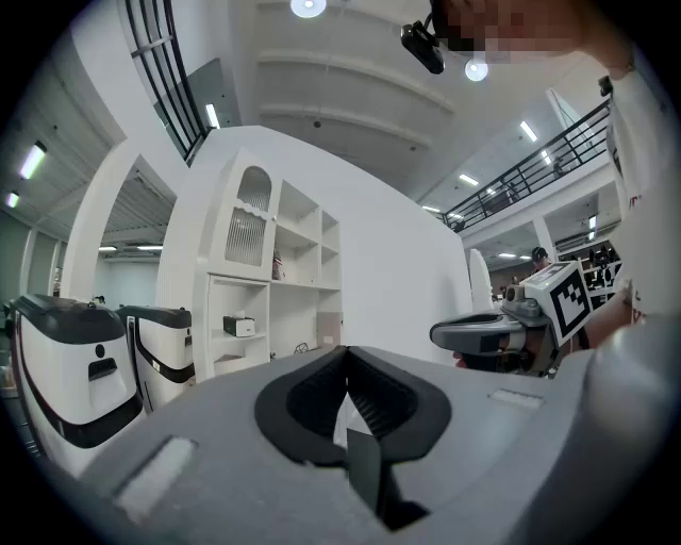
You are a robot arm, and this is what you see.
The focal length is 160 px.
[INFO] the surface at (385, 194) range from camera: 1953 mm
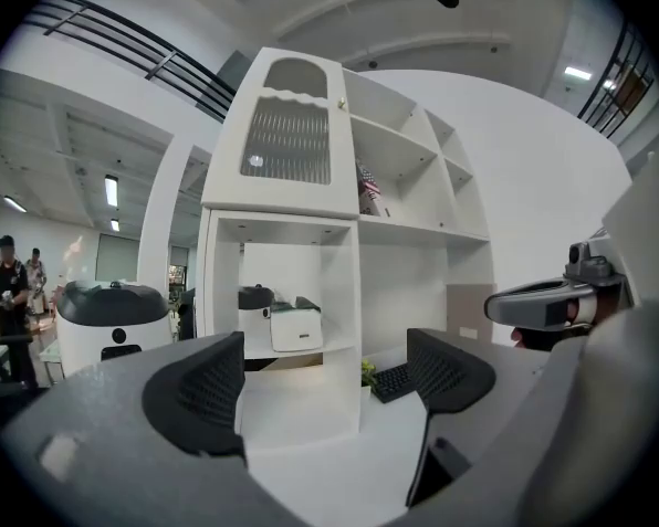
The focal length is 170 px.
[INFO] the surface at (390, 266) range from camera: 855 mm
